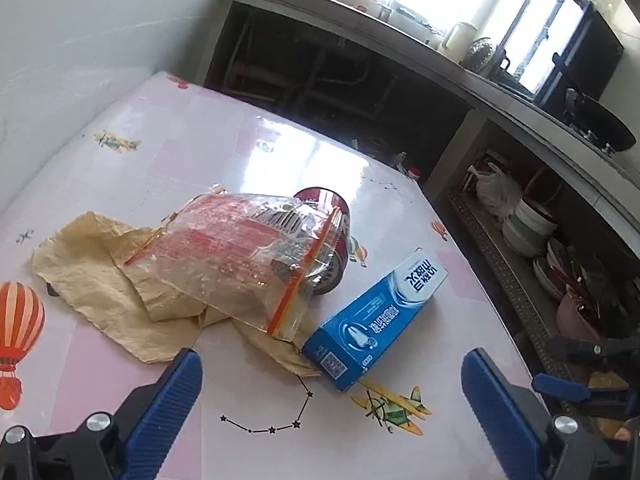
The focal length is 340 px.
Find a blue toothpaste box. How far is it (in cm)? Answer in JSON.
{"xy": [347, 345], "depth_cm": 22.3}
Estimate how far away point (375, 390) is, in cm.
24.6
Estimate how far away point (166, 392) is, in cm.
8.3
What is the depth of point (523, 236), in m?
0.908
